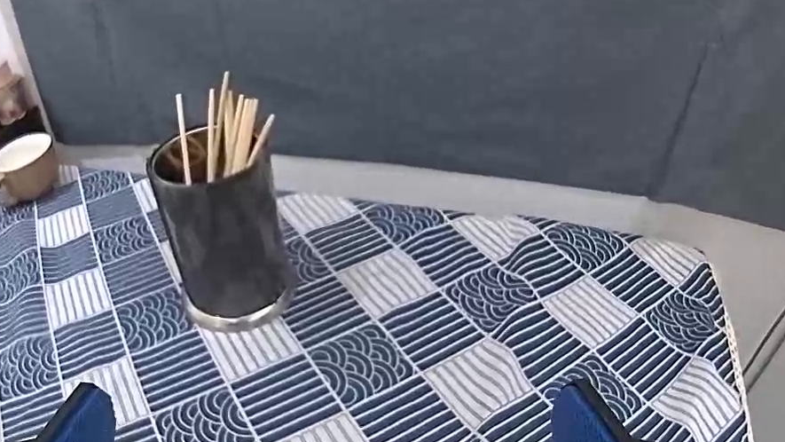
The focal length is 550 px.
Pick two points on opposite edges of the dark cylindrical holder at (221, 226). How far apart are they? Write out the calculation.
Actual size ≈ 19.1 cm
Edges: (200, 129), (246, 327)
Size in the image = √((246 - 200)² + (327 - 129)²) = 203 px
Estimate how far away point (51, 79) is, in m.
0.781
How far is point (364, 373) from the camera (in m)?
0.462
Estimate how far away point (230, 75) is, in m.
0.677
